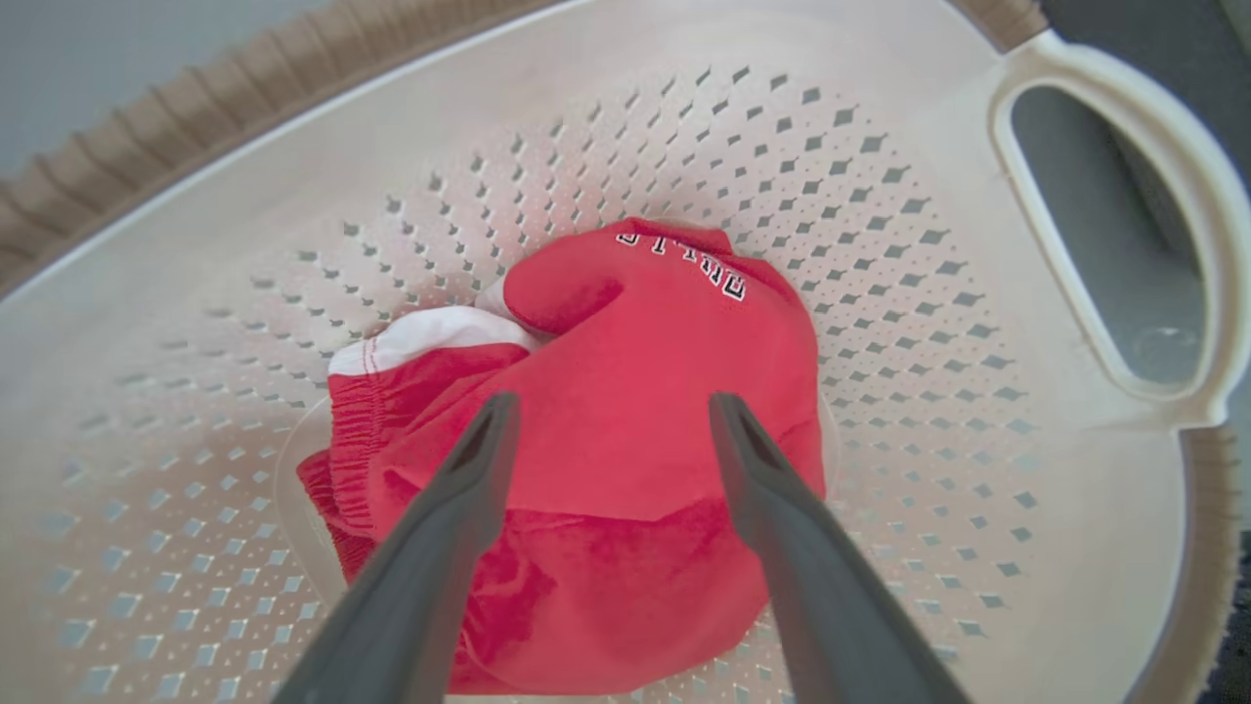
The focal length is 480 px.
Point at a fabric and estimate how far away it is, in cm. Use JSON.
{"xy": [636, 321], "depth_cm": 15.3}
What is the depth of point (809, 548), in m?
0.068
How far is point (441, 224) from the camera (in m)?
0.139
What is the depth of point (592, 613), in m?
0.162
